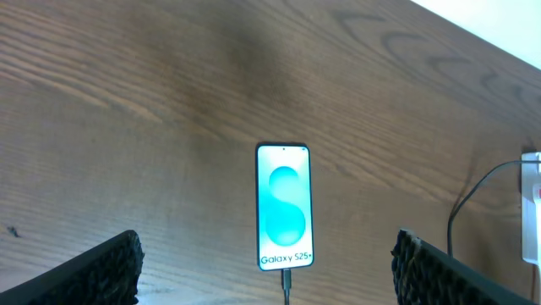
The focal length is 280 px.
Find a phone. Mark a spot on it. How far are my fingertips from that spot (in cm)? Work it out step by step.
Where the fingertips would meet: pixel (270, 250), depth ~ 9.5 cm
Phone: pixel (282, 158), depth ~ 36.5 cm
Ahead = object depth - fingertip depth = 36.5 - 9.5 = 27.0 cm
Right of the fingertips ~ 1.4 cm
Down from the fingertips ~ -2.7 cm
Straight-line distance = sqrt(ahead**2 + right**2 + down**2) = sqrt(27.0**2 + 1.4**2 + (-2.7)**2) = 27.2 cm
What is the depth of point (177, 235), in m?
0.317
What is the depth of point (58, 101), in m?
0.298
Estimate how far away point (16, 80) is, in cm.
28.8
